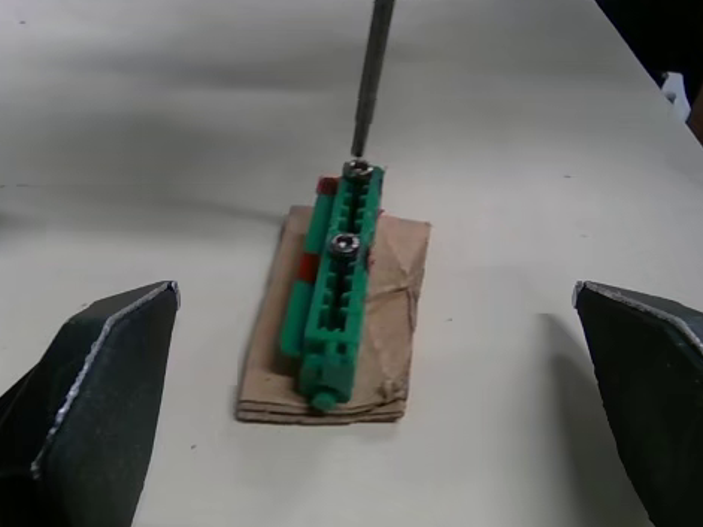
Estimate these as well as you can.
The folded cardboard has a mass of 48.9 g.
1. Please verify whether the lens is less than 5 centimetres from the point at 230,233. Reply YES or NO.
NO
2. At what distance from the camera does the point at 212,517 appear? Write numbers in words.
eight centimetres
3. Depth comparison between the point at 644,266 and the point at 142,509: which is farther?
the point at 644,266
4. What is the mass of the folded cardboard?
The folded cardboard has a mass of 48.9 g.
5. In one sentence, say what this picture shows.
It shows a green plastic part with metal screw-like pieces lying on cardboard between two dark gripper fingers, with a thin metal rod above it.
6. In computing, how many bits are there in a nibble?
Four bits
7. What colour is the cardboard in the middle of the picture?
The cardboard is brown.
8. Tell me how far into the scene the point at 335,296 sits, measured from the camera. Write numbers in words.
ten centimetres
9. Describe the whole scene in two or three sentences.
A long green plastic part with red sections and two metal screw-like pieces rests on a folded piece of brown cardboard on a pale surface. A thin dark metal rod reaches down towards its far end. Two dark gripper fingers show at the left and right edges.
